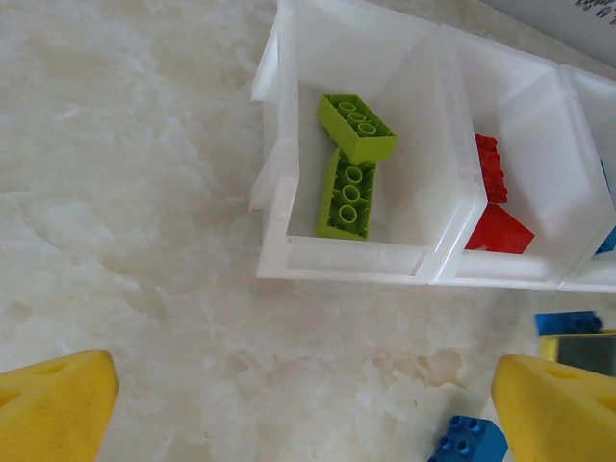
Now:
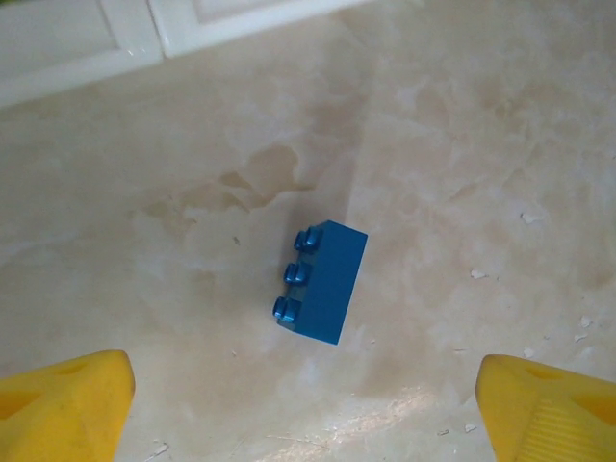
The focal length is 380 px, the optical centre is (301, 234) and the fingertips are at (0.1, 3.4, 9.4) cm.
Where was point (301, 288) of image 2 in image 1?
[452, 456]
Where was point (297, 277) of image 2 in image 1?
[463, 450]
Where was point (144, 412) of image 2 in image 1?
out of view
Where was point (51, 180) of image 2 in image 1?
[332, 320]
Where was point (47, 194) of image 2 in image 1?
[327, 327]
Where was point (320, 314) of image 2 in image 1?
out of view
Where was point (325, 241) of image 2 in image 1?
[487, 434]
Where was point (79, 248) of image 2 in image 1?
[332, 368]
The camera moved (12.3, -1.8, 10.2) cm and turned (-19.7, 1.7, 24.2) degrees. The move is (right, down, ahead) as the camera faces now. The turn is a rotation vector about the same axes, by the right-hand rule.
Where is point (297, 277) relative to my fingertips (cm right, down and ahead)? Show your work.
In image 1: (463, 450)
Lens distortion: small
Corrected for the turn = (463, 450) rotated by (19.7, -1.7, -24.2) degrees = (477, 231)
Disparity in x = 477 - 297 = 180 px
Pixels from centre = 477 - 301 = 176 px
Depth = (focal length × move right - pixels from centre × move ahead) / disparity = (380 × 12.3 - 176 × 10.2) / 180 = (4674 - 1795.2) / 180 = 2878.8 / 180 = 16.0 cm
Right of the camera = (x - centre x) × depth / focal length = (297 - 301) × 16.0 / 380 = -0.2 cm
Down from the camera = (y - centre y) × depth / focal length = (277 - 234) × 16.0 / 380 = 1.8 cm
From the fingertips = (right, down, depth) - fingertips = (-0.2, 1.8, 16.0) - (0.1, 3.4, 9.4) = (-0.3, -1.6, 6.6) cm
Between the fingers? no
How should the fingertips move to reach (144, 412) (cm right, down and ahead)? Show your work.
In image 1: out of view, so can't triangulate
Depth by eye ≈ 15.8 cm
Right of the camera = (x - centre x) × depth / focal length = (144 - 301) × 15.8 / 380 = -6.5 cm
Down from the camera = (y - centre y) × depth / focal length = (412 - 234) × 15.8 / 380 = 7.4 cm
From the fingertips = (right, down, depth) - fingertips = (-6.5, 7.4, 15.8) - (0.1, 3.4, 9.4) = (-6.6, 4.0, 6.4) cm
Between the fingers? no
